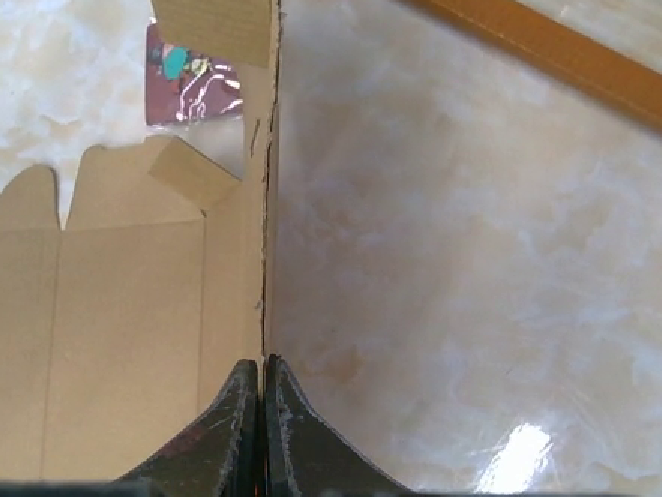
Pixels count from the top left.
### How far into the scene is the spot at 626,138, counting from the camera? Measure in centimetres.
29.5 centimetres.

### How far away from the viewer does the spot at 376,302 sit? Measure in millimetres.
300 millimetres.

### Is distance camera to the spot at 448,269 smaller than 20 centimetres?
No.

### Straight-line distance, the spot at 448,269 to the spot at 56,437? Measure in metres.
0.229 metres.

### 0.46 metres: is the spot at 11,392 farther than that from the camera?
No.

